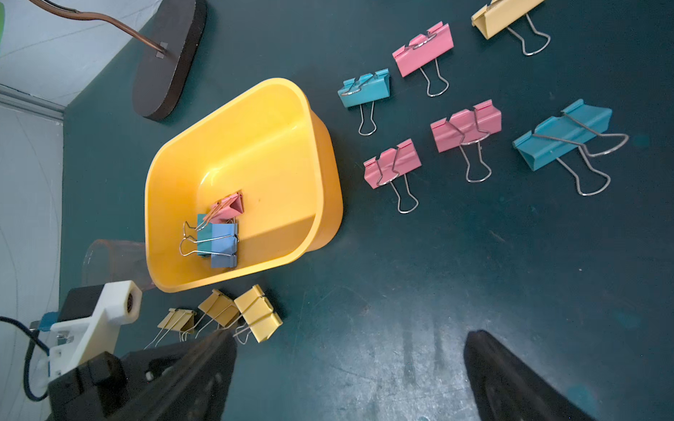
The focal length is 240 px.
nearer the camera? point (416, 137) or point (67, 205)
Point (416, 137)
nearer the camera? point (131, 13) or point (189, 333)
Point (189, 333)
nearer the camera? point (384, 284) or point (74, 150)
Point (384, 284)
Work out how far point (601, 265) is from the camera's viewpoint. I need it in cm. No need to be exact.
~16 centimetres
Between point (384, 284) and point (416, 137), what's the distance? I need it in cm. No need to be exact.
~14 centimetres
